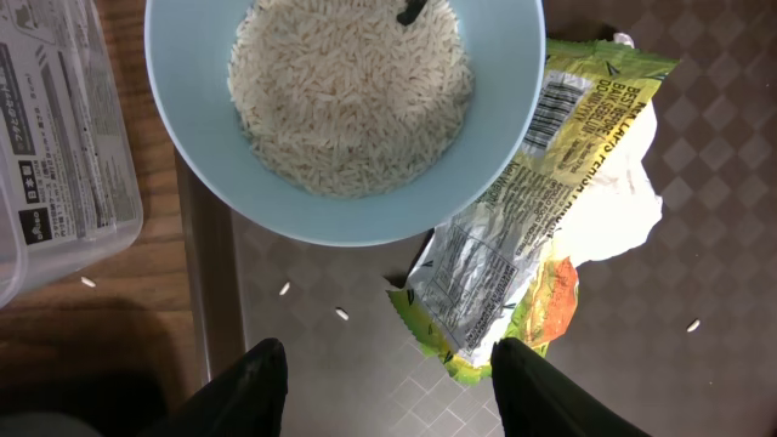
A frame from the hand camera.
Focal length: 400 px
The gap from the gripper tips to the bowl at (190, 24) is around 4.8 inches.
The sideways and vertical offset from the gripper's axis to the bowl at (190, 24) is 2.6 inches to the left and 2.9 inches up.
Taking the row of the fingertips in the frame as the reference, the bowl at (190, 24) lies above it.
